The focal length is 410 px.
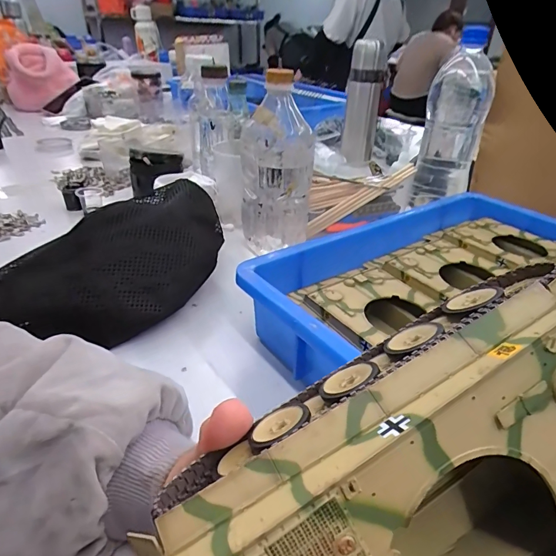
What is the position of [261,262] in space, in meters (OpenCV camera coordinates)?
(-0.014, -0.014, 0.361)

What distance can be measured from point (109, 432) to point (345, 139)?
82.8 centimetres

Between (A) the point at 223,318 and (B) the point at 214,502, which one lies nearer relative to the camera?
(B) the point at 214,502

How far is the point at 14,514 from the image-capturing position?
0.20 m

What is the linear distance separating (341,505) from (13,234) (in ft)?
1.90

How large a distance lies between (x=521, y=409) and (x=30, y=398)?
225mm

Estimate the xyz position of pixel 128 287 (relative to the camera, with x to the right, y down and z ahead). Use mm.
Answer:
(-135, 9, 368)

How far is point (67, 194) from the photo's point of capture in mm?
600

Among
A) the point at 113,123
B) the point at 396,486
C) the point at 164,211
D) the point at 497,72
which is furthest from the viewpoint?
the point at 113,123

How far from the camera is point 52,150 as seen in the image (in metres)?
0.83

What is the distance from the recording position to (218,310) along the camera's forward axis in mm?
424

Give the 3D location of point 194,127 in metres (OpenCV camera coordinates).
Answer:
(-0.165, -0.297, 0.802)

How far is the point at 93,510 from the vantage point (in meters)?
0.19

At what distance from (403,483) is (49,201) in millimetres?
688

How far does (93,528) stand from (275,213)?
36.2cm

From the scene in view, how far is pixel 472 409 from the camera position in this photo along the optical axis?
115mm

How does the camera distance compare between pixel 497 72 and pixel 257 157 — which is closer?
pixel 257 157

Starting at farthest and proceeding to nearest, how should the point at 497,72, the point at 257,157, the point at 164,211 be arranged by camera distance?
the point at 497,72
the point at 257,157
the point at 164,211

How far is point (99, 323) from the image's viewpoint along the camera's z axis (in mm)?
347

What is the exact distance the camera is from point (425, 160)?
1.954ft

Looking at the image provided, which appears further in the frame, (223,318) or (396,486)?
(223,318)

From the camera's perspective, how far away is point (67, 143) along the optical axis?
879 millimetres

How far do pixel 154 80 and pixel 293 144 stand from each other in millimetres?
1017
